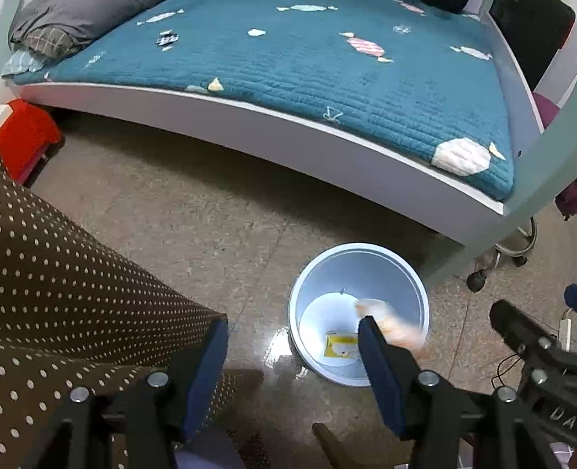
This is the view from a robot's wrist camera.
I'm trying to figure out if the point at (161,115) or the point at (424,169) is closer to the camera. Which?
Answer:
The point at (424,169) is nearer.
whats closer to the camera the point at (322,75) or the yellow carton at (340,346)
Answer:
Pretty sure it's the point at (322,75).
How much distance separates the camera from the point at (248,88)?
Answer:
Its depth is about 439 millimetres.
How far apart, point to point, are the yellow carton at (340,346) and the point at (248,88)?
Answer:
It's about 590 millimetres.
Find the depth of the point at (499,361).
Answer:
The depth is 618 millimetres.
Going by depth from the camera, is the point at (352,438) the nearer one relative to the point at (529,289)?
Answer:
Yes
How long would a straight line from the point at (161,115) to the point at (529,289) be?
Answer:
Best guess: 1246 millimetres.
